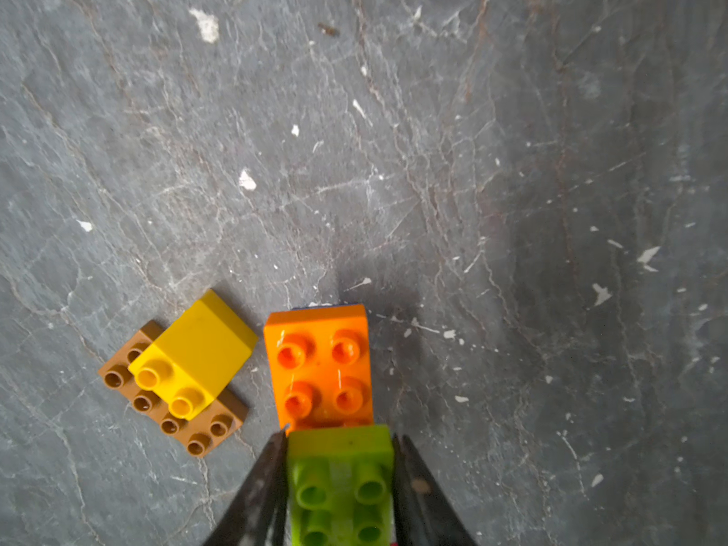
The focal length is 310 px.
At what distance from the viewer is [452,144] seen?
0.406 feet

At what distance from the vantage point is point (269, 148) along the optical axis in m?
0.119

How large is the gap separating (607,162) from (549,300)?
57 millimetres

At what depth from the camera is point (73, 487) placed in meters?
0.159

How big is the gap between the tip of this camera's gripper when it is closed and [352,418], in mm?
9

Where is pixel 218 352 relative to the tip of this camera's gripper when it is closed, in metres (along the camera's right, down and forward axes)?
(-0.054, -0.021, 0.027)

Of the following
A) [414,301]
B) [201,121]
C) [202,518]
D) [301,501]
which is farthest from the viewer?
[202,518]

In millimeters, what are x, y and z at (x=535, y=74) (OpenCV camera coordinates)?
(64, -69, 119)

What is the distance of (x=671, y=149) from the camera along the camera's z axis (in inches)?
5.17

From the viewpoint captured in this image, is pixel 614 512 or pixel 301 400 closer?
pixel 301 400

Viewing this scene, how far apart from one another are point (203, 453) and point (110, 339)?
0.222ft

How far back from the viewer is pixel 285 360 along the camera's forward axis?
89 millimetres

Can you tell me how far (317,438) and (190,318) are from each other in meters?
0.072

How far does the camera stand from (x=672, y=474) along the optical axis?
18.5cm

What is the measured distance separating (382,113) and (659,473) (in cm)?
23.6

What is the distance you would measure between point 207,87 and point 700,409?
275mm

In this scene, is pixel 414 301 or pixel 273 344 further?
pixel 414 301

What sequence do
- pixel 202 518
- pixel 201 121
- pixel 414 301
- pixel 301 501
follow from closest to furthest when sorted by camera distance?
pixel 301 501 → pixel 201 121 → pixel 414 301 → pixel 202 518

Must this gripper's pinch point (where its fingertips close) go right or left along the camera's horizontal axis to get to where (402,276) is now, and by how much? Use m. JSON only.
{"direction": "right", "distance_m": 0.022}

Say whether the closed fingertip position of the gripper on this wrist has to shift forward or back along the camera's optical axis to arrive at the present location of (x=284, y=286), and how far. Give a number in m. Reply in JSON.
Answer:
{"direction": "forward", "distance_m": 0.040}

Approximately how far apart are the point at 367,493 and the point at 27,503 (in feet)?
0.712

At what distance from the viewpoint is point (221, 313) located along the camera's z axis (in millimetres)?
127

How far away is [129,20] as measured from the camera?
0.337ft

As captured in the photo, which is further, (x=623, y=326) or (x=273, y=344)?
(x=623, y=326)

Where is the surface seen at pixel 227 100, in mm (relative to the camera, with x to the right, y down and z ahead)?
(-52, -61, 113)

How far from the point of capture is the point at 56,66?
0.105 meters

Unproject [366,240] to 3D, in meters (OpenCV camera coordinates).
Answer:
(0.000, -0.013, 0.132)
